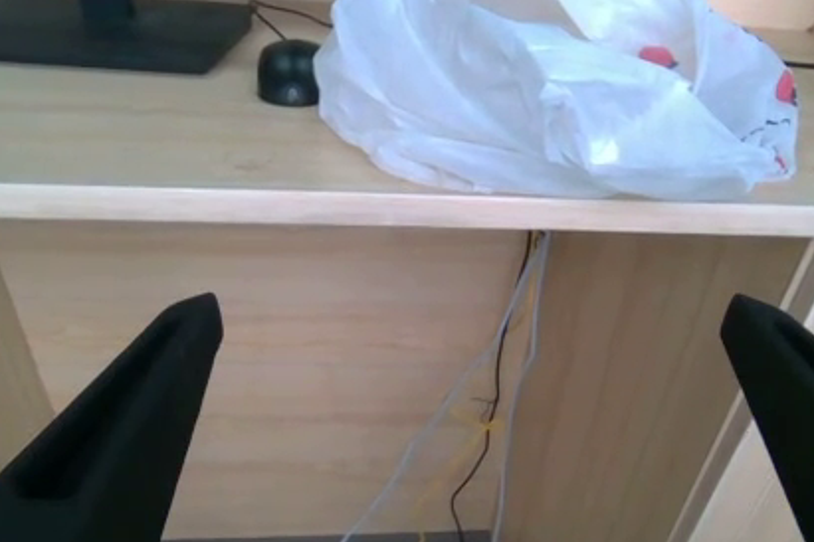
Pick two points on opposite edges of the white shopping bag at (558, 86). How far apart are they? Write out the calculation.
True span ≈ 29.3 cm
Edges: (319, 86), (793, 86)
Span in the image = 793 - 319 = 474 px
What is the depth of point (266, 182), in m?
0.336
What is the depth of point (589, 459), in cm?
71.4
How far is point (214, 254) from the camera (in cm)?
81.7
